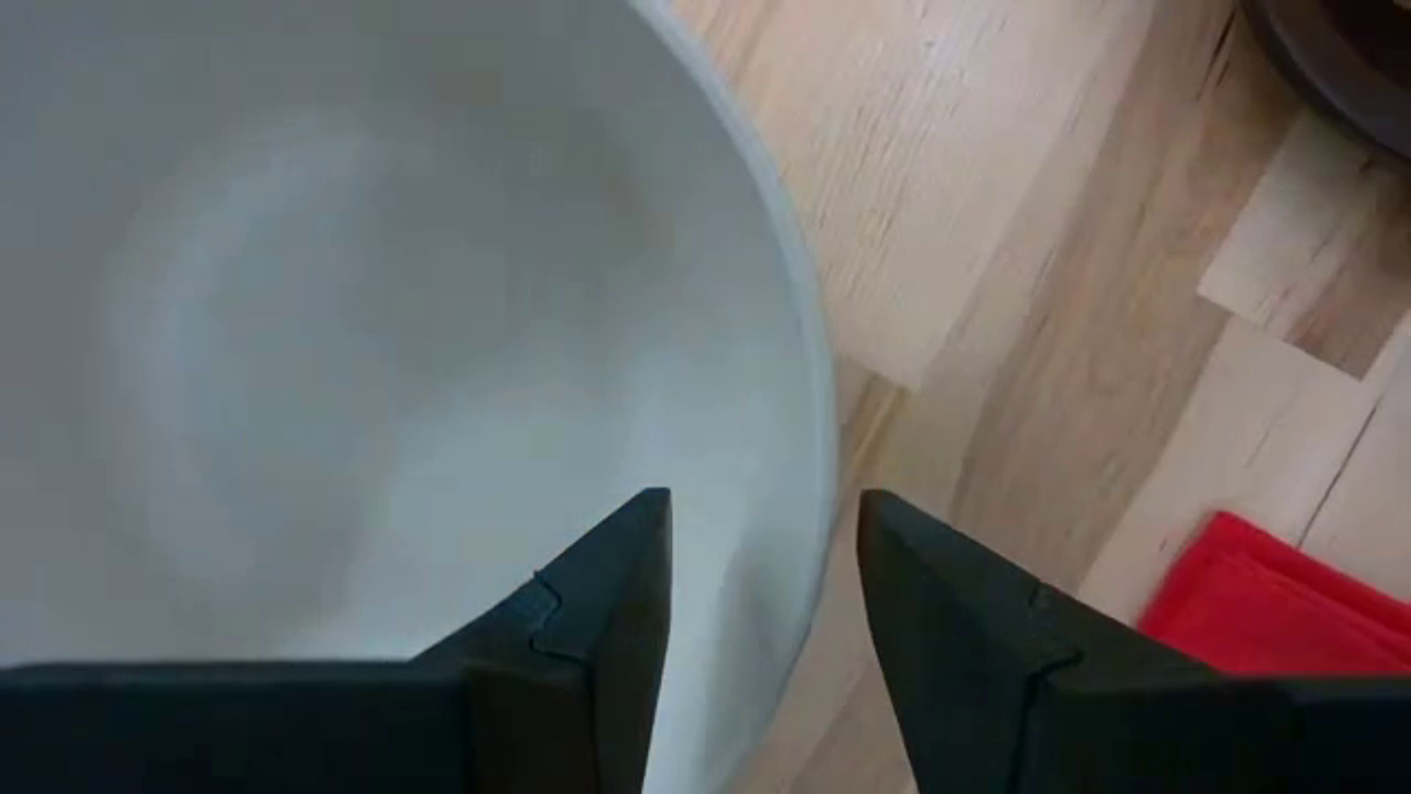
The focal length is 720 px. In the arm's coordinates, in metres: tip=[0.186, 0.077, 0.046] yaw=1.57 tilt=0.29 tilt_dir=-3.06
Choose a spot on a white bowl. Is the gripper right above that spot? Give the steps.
White bowl: at (408, 296)
Going straight down, the gripper lands at: (776, 528)
Gap right in the picture ~ -0.075 m
Gap up in the picture ~ 0.040 m
Picture right, in the arm's axes = (cos(yaw), sin(yaw)) = (cos(1.57), sin(1.57)) = (0.001, 1.000)
Picture up, in the arm's axes = (-sin(yaw), cos(yaw)) = (-1.000, 0.001)
Move = gap right * picture right + gap up * picture up = -0.075 * (0.001, 1.000) + 0.040 * (-1.000, 0.001) = (-0.040, -0.075) m
New position = tip + move = (0.186, 0.077) + (-0.040, -0.075) = (0.146, 0.002) m
Length of the move = sqrt((-0.040)**2 + (-0.075)**2) = 0.085 m
Lined up (within 0.02 m)? 0.085 >= 0.02, so no
